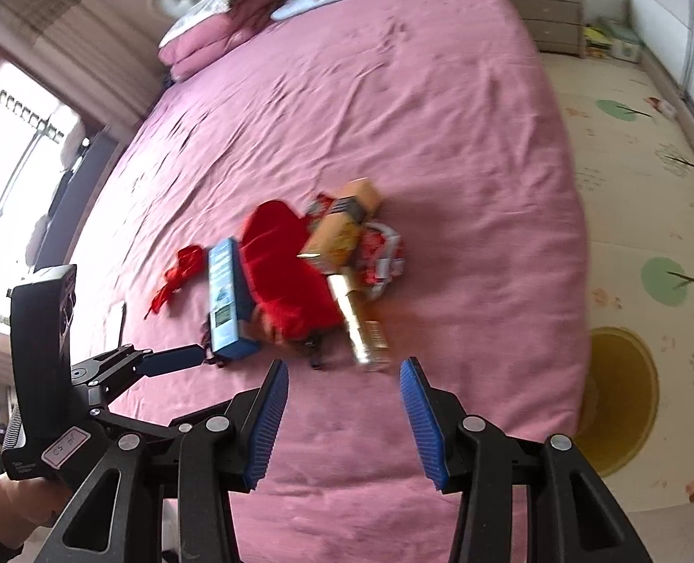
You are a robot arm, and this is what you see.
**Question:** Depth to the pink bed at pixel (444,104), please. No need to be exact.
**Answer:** Roughly 41 centimetres

